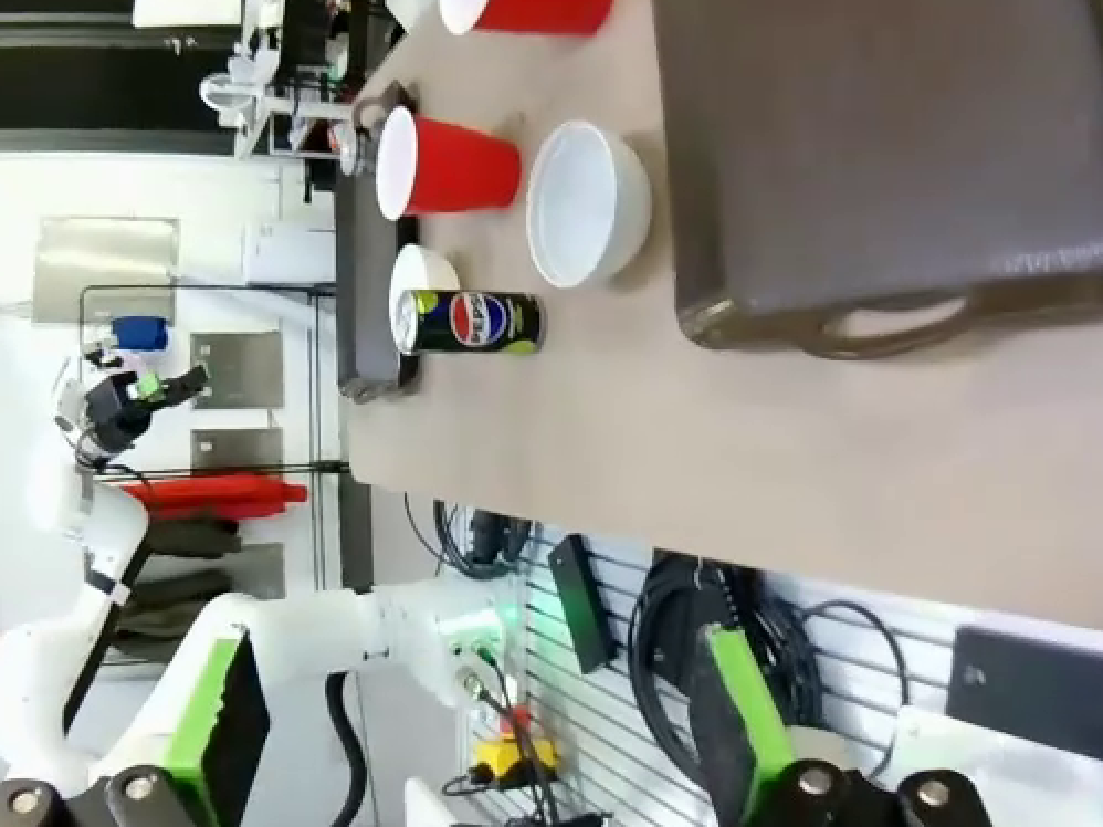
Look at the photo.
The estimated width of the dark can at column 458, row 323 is 2 in.
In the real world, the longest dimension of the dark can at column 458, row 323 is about 5 in.
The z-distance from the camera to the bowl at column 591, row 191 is 21 in.
